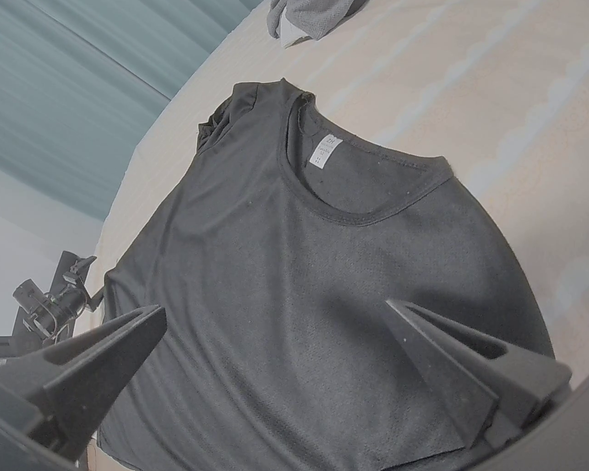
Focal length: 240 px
From the viewpoint, the spot at pixel x=385, y=32 is farther than the spot at pixel x=459, y=56 by approximately 5.9 centimeters.
Relative to the camera, the spot at pixel x=459, y=257 sits at a depth of 11.5 centimeters.
Of the spot at pixel x=221, y=221 and the spot at pixel x=363, y=399, the one with the larger depth is the spot at pixel x=221, y=221.
The spot at pixel x=203, y=239 lies at roughly 27.0 centimeters from the camera.
From the viewpoint of this photo, the spot at pixel x=97, y=103 is 115.8 centimeters away.
